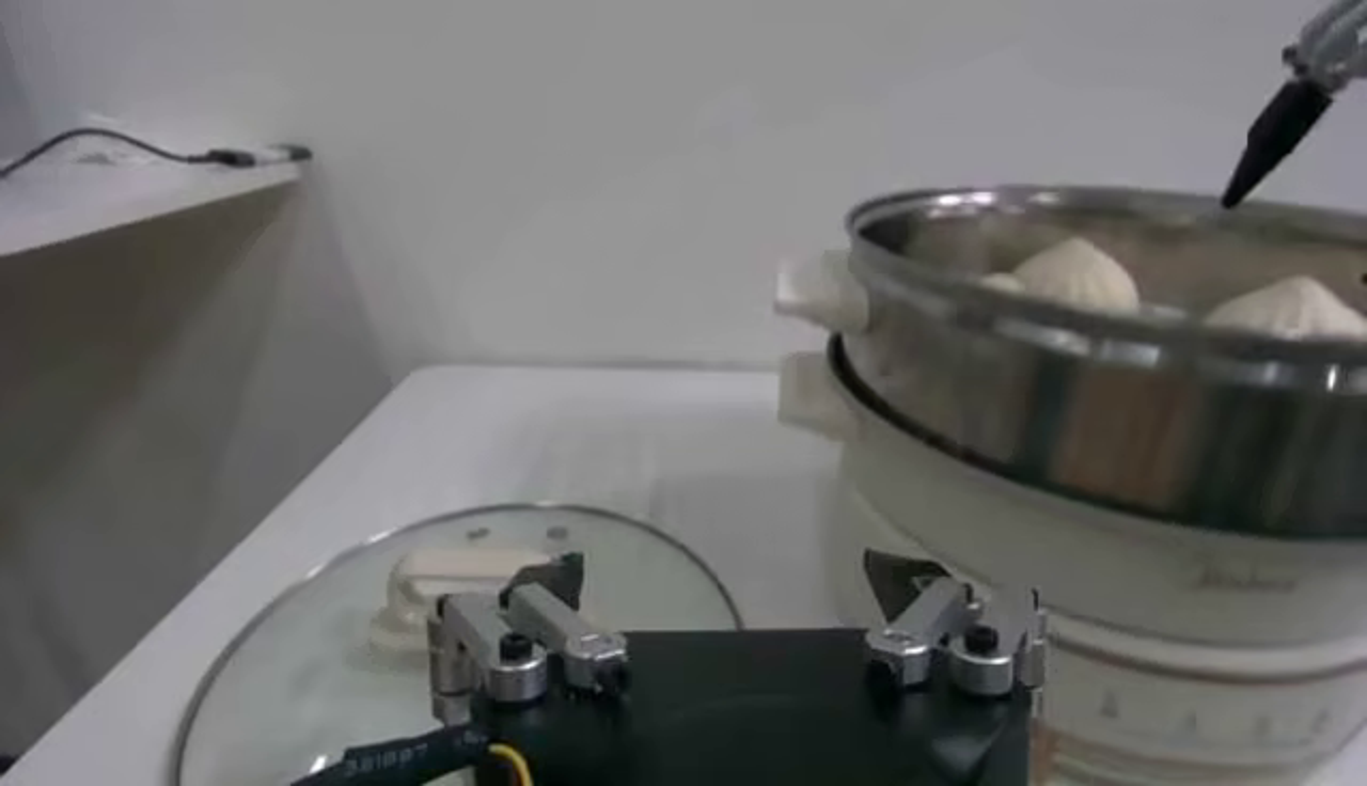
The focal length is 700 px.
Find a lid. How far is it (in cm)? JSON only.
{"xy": [315, 684], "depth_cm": 36.8}
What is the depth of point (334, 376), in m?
0.768
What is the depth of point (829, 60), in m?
0.607
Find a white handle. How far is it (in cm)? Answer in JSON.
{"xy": [819, 295], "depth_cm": 33.8}
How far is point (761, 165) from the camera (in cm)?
65.1
